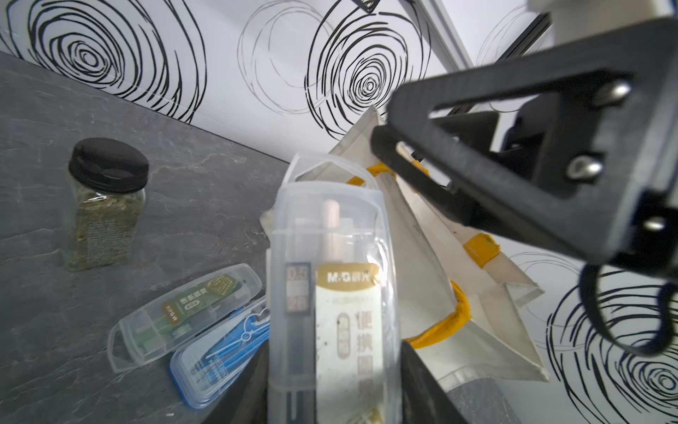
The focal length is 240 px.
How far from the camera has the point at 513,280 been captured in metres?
0.28

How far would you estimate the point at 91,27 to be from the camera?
1.103 ft

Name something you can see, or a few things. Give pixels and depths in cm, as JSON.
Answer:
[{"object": "green-labelled case", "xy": [190, 312], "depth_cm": 22.0}, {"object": "blue case", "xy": [220, 360], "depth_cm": 21.1}]

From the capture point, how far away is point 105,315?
19.6 cm

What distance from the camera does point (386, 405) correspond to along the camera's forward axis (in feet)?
0.23

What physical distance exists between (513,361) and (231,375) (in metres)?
0.26

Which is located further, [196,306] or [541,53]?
[196,306]

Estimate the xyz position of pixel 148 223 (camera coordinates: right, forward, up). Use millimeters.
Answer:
(-213, 267, -9)

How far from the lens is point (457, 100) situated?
8.3 cm

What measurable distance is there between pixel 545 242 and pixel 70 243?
0.30 meters

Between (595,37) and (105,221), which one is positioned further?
(105,221)

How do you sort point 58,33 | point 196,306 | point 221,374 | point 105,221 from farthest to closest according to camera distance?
point 58,33 → point 196,306 → point 221,374 → point 105,221

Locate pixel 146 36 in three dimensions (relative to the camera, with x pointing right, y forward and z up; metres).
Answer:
(-0.294, 0.366, 0.257)

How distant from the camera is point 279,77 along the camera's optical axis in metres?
0.48

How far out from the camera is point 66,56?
342 mm

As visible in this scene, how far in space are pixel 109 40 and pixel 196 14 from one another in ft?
0.42

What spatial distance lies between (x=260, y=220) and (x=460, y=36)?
1.989 ft

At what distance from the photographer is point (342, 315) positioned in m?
0.07
